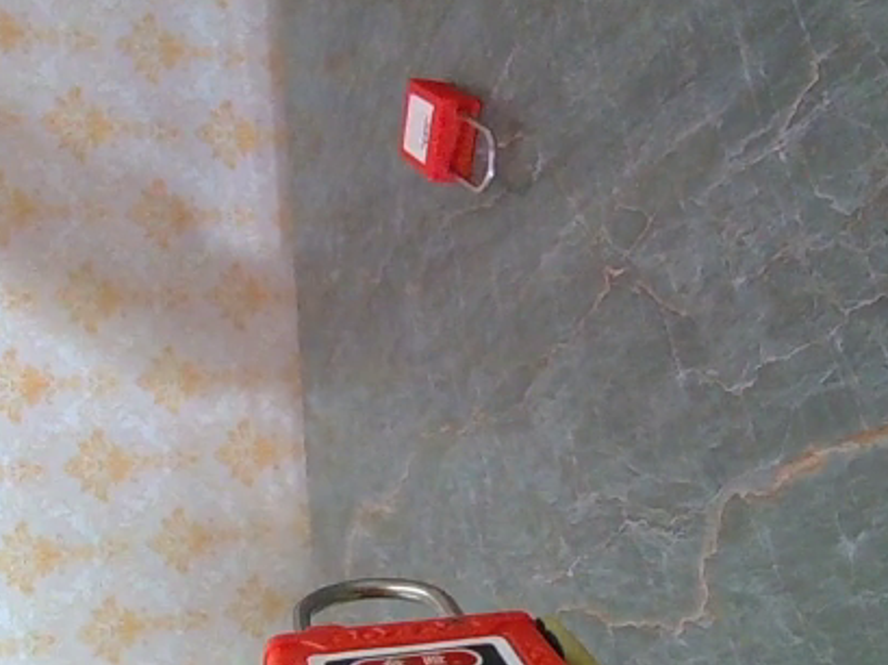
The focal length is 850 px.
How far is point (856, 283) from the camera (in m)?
0.21
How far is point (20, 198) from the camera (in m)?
0.68
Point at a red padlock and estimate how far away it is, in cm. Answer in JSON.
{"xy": [441, 137], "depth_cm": 38.7}
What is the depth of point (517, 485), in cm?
38.2
